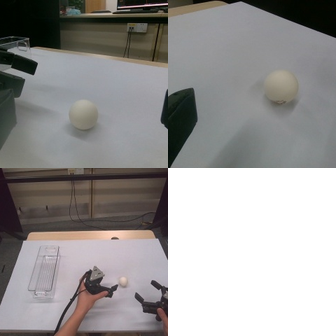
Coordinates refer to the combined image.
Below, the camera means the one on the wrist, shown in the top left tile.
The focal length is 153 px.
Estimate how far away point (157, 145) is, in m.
0.181
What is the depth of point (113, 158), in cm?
17.0
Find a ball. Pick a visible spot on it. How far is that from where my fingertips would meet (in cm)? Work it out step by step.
Where the fingertips would meet: pixel (86, 92), depth ≈ 11.2 cm
Ball: pixel (83, 114), depth ≈ 19.3 cm
Forward = object depth − fingertip depth = 19.3 − 11.2 = 8.1 cm
Right of the fingertips ≈ 0.3 cm
Down from the fingertips ≈ 3.2 cm
Distance = √(forward² + right² + down²) = √(8.1² + 0.3² + 3.2²) = 8.7 cm
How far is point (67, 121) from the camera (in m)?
0.230
